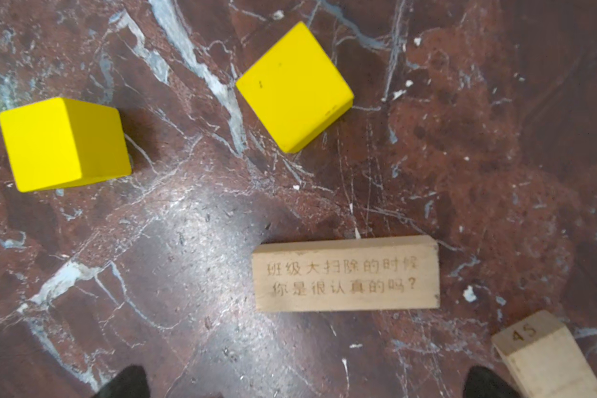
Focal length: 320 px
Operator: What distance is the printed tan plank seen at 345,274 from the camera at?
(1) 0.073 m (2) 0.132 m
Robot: 2
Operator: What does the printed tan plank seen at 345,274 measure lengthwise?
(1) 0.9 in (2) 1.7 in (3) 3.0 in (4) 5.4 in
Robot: 3
